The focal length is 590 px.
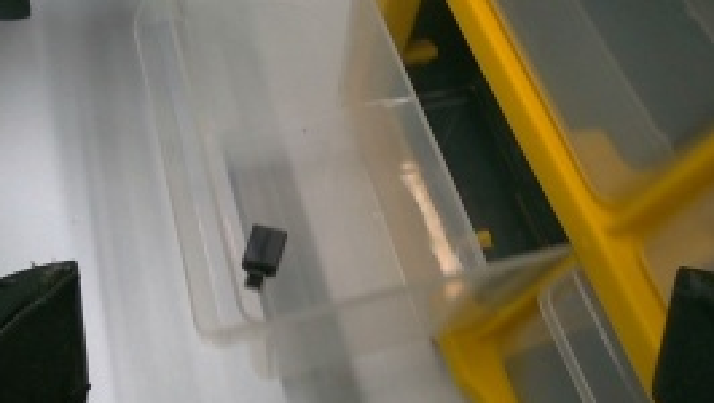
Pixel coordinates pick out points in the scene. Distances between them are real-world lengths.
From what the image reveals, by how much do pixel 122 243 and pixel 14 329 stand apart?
19.7cm

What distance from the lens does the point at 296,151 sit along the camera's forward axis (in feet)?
0.953

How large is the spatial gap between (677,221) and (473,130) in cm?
14.6

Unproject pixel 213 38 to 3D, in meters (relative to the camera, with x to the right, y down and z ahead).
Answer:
(-0.052, -0.058, 0.210)

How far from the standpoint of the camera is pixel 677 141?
131 millimetres

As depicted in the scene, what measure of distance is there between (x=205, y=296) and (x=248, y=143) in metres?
0.150

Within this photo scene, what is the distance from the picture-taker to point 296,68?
0.774 feet

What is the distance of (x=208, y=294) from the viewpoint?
0.149 meters

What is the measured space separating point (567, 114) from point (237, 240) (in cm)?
15.6

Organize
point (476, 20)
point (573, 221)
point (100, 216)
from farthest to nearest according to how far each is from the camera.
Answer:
point (100, 216) → point (476, 20) → point (573, 221)

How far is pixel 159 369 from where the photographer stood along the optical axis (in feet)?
0.757

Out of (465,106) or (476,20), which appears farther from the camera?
(465,106)

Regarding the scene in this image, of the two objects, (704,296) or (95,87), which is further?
(95,87)

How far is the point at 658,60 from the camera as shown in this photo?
13.3cm

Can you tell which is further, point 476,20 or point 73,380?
point 476,20

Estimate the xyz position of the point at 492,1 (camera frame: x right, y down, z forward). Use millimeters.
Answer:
(39, -59, 178)

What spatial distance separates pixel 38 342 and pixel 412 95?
0.138 m

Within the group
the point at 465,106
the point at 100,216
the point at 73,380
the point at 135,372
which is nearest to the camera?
the point at 73,380

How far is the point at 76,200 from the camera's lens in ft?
0.850

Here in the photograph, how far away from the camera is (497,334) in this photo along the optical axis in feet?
0.741

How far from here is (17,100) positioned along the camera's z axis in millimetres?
278

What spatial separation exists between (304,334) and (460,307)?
0.056m

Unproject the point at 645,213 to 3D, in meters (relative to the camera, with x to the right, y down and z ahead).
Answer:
(0.066, 0.003, 0.140)
